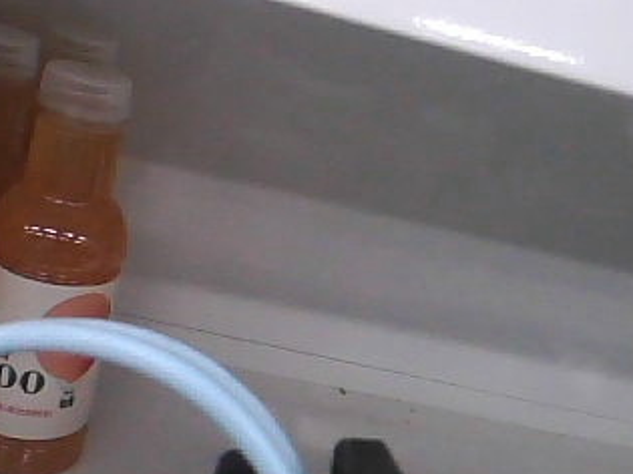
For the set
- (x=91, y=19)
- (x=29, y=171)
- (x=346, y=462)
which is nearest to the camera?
(x=346, y=462)

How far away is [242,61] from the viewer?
60.4cm

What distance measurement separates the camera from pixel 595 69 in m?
0.25

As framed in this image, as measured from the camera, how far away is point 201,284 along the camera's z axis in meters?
0.65

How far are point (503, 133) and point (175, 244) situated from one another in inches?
8.73

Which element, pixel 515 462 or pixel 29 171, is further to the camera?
pixel 515 462

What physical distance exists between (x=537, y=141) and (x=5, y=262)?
342 mm

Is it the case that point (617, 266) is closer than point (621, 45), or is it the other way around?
point (621, 45)

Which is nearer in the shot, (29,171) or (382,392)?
(29,171)

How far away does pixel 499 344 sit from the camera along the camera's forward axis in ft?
2.23

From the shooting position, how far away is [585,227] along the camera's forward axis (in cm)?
65.7

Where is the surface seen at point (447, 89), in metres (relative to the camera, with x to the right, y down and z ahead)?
(0.082, -0.093, 0.622)

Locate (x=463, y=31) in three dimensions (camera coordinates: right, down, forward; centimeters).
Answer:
(3.6, -5.0, 24.4)

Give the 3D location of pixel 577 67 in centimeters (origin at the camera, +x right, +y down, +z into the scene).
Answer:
(6.6, -4.3, 25.3)

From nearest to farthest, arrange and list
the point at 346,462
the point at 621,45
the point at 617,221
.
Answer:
1. the point at 346,462
2. the point at 621,45
3. the point at 617,221

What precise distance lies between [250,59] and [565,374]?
0.31 m

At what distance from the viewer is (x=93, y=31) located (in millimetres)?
589

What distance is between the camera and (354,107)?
620mm

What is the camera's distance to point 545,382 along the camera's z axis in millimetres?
693

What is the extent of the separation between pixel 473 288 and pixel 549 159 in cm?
9.9

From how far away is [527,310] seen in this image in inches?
26.50

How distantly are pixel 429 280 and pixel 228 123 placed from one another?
17.0 centimetres

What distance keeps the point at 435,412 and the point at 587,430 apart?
115 mm
